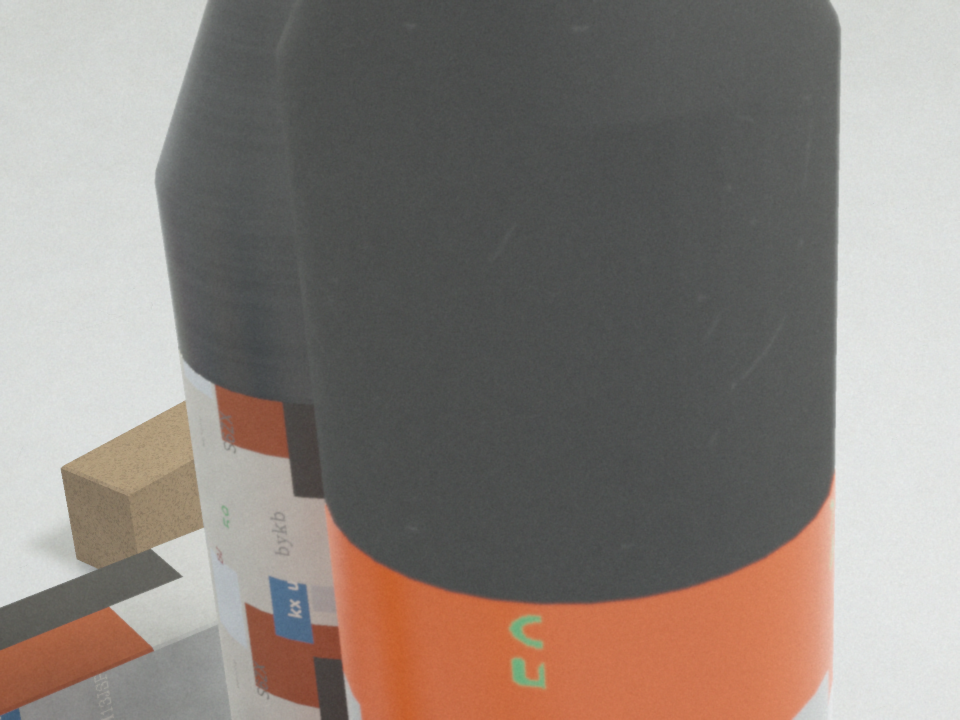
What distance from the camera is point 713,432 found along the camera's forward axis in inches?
12.09

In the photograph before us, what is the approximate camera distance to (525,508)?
308mm

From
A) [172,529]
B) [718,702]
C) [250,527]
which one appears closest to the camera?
[718,702]

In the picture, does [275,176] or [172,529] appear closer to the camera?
[275,176]

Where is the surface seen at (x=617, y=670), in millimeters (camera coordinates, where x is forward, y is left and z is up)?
(320, -22, -49)

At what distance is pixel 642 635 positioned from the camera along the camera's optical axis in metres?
0.318

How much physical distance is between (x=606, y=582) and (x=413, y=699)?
0.044 meters

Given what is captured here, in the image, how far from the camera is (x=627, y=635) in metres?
0.318

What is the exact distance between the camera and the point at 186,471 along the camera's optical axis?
0.620 m

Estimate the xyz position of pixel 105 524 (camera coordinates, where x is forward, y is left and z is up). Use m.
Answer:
(0.617, 0.113, -0.050)

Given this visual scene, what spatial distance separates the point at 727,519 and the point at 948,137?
25.06 inches

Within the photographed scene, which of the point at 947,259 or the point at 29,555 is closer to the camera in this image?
the point at 29,555

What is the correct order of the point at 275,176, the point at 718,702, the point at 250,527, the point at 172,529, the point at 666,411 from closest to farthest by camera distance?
1. the point at 666,411
2. the point at 718,702
3. the point at 275,176
4. the point at 250,527
5. the point at 172,529

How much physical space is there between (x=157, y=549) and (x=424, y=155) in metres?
0.298

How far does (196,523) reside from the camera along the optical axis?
24.74 inches

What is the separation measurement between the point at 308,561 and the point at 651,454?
0.403ft

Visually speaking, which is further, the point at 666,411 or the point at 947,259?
the point at 947,259

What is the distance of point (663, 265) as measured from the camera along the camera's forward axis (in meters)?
0.292

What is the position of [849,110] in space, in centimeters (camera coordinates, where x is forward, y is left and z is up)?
(95.5, -17.2, 11.6)

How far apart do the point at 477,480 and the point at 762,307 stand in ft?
0.164

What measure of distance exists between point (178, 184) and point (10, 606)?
19.2 cm

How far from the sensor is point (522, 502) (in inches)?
12.13

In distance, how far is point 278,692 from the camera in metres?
0.429
